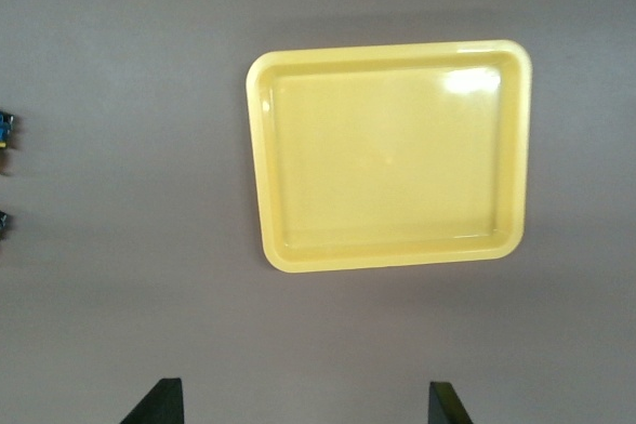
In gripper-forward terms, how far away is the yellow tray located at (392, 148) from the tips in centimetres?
38.3 cm
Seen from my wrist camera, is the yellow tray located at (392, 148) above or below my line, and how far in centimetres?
up by 12.9 cm
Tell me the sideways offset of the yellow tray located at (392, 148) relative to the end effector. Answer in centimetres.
right by 8.3 cm
